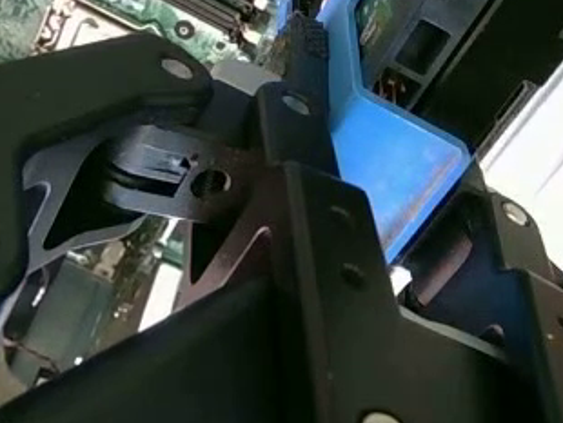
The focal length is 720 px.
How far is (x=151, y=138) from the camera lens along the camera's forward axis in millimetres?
103

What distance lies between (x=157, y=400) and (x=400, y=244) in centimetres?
7.8

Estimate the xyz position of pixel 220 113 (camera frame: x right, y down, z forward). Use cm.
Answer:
(-0.9, -1.5, 11.1)

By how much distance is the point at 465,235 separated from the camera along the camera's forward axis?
0.123m

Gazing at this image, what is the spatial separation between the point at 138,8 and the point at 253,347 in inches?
14.59

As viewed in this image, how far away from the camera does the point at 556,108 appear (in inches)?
17.60

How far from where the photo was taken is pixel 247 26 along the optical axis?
1.306ft

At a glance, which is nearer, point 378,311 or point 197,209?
point 378,311

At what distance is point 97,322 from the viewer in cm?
44.7

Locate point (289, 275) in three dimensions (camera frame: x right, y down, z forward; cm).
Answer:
(0.1, 0.7, 8.0)

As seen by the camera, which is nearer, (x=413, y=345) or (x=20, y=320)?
(x=413, y=345)

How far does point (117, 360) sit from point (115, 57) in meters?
0.050

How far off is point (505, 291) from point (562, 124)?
38.8 cm

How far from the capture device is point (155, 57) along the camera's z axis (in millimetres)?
106

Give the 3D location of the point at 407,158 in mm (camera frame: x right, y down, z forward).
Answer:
(23, -10, 128)

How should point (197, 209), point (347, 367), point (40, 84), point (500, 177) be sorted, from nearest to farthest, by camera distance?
point (347, 367), point (40, 84), point (197, 209), point (500, 177)

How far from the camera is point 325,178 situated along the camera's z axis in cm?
9.3

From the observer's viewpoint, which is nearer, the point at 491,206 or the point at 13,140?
the point at 13,140

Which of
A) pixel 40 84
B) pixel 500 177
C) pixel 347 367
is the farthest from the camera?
pixel 500 177

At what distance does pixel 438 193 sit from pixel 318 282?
60 mm

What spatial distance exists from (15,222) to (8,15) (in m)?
0.393

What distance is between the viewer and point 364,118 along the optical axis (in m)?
0.125

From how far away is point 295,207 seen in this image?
0.283 feet
